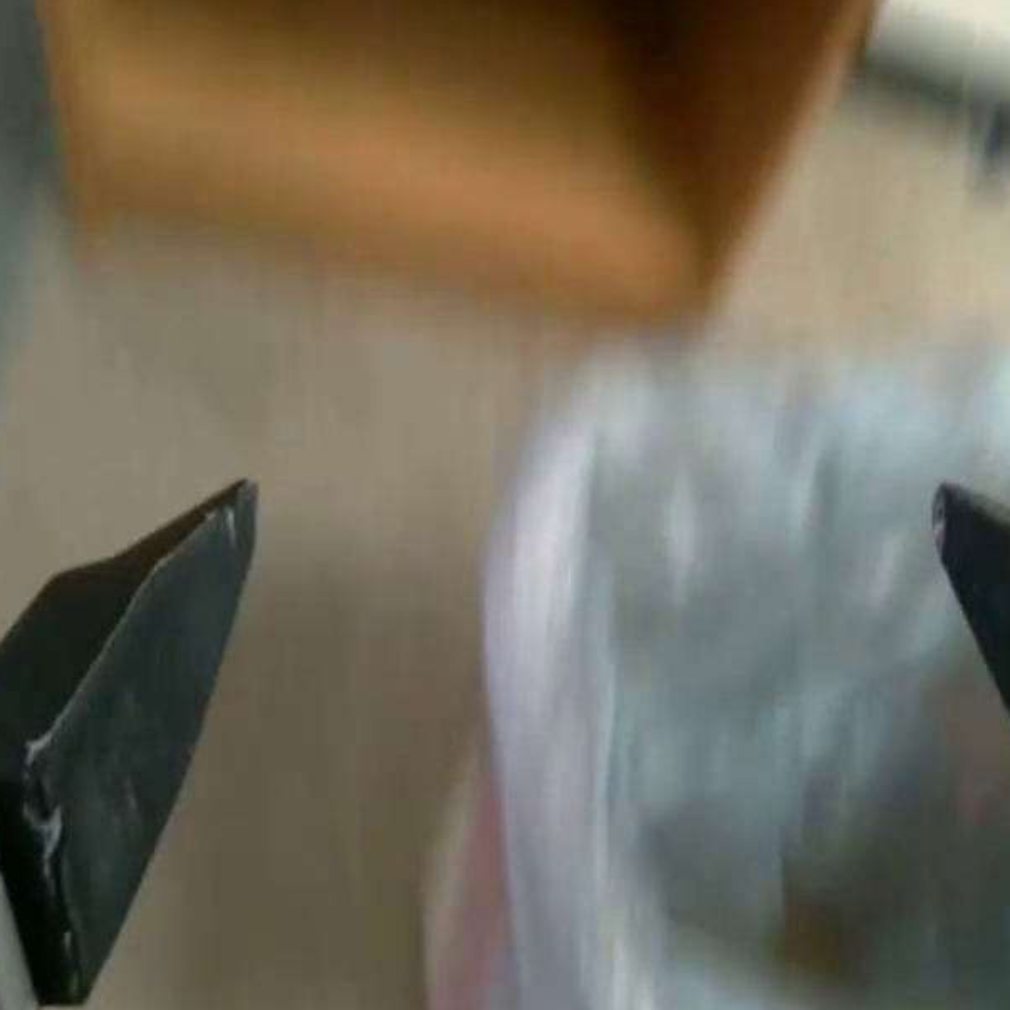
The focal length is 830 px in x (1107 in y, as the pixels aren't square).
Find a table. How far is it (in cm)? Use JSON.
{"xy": [381, 106], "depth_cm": 52.7}
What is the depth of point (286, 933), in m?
0.39
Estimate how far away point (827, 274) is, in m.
0.69
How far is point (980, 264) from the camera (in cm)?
76.7
